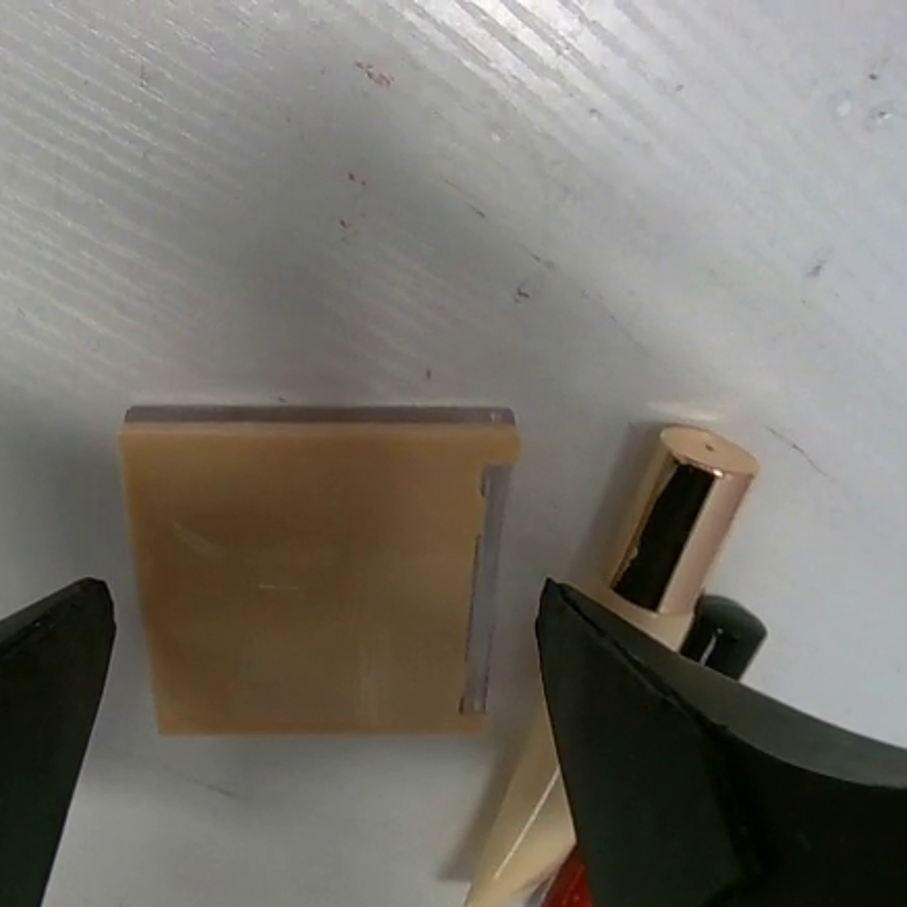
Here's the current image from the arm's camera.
Where does the red stick at x=565, y=899 sit laterally compared with the fingertips?
Answer: 5.6 centimetres to the right
Looking at the image, how far left or right of the fingertips is the gold cap at x=640, y=596?
Answer: 5.7 centimetres to the right
In 3D, how far are the fingertips from the square tan palette at x=306, y=565?
Answer: 0.7 centimetres
